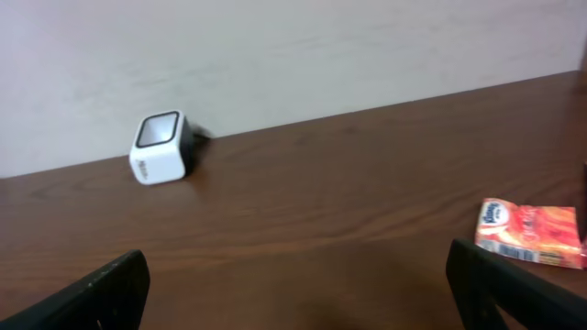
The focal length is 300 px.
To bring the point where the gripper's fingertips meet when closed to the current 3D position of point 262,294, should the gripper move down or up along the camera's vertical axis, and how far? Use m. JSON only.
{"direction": "down", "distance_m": 0.090}

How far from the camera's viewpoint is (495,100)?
0.51 metres

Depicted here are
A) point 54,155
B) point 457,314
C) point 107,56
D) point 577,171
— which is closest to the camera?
point 457,314

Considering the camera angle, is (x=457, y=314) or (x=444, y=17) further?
(x=444, y=17)

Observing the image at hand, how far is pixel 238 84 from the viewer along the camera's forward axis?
1.872 feet

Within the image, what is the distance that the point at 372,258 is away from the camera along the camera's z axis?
0.29 meters

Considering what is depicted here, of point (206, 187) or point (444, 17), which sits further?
point (444, 17)

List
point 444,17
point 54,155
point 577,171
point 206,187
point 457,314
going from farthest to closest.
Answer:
point 54,155 → point 444,17 → point 206,187 → point 577,171 → point 457,314

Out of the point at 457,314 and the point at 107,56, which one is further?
the point at 107,56

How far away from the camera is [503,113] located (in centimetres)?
47.3

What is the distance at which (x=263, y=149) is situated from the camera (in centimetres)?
53.3

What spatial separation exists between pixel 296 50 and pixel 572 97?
455 millimetres

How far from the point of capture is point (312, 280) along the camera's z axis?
285 millimetres

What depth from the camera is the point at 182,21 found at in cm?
51.5

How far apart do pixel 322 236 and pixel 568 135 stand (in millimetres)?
360

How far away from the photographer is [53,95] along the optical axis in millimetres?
586

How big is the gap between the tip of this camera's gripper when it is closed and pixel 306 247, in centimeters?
23.4

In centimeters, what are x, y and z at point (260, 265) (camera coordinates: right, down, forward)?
(-3.2, 10.7, 31.4)

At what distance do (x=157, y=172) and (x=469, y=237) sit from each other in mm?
451

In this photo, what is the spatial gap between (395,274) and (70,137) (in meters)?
0.69

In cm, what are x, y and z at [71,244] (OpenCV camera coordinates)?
(-30.5, 11.3, 41.1)

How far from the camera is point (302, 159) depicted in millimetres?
481

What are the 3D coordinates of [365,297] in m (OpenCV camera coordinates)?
(0.065, 0.117, 0.259)

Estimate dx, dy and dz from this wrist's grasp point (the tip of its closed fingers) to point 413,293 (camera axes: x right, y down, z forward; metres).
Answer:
(0.105, 0.077, 0.158)

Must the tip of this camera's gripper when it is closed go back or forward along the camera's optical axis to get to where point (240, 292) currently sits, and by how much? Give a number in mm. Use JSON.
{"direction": "forward", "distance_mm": 195}

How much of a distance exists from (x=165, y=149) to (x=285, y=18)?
30.0cm

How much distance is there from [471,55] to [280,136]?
1.246 feet
